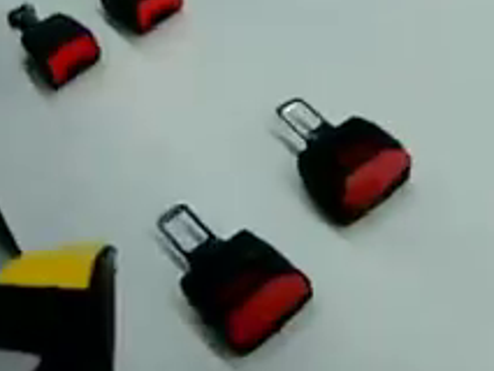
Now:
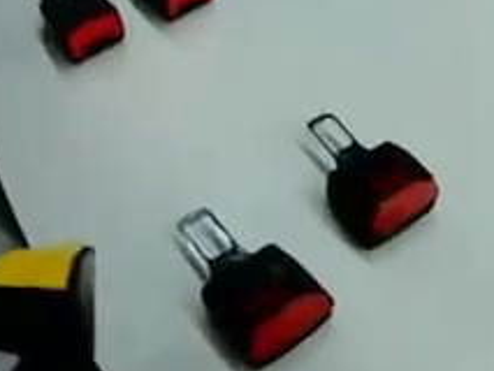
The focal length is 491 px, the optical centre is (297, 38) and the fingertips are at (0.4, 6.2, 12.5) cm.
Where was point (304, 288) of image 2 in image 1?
[279, 271]
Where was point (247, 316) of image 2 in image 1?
[224, 303]
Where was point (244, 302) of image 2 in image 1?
[221, 289]
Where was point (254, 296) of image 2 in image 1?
[230, 283]
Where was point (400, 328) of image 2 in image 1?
[382, 303]
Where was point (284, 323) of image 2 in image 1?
[261, 307]
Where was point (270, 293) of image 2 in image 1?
[245, 278]
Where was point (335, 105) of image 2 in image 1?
[306, 91]
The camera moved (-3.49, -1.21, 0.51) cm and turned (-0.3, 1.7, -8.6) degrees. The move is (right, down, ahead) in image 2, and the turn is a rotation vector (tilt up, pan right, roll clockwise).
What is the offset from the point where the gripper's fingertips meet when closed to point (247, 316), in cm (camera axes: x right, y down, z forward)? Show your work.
In image 1: (224, 303)
Lens distortion: too large to triangulate
Depth by eye ≈ 19.2 cm
Right of the camera ≈ -2.2 cm
Down from the camera ≈ 12.3 cm
Offset = (right, down, depth) - fingertips = (-2.2, 12.3, 19.2) - (0.4, 6.2, 12.5) = (-2.6, 6.1, 6.7) cm
Would the fingertips close on that exact spot? no
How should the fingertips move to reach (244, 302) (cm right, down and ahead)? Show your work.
In image 1: (221, 289)
Lens distortion: too large to triangulate
Depth by eye ≈ 19.8 cm
Right of the camera ≈ -2.4 cm
Down from the camera ≈ 11.9 cm
Offset = (right, down, depth) - fingertips = (-2.4, 11.9, 19.8) - (0.4, 6.2, 12.5) = (-2.8, 5.7, 7.3) cm
Would the fingertips close on that exact spot? no
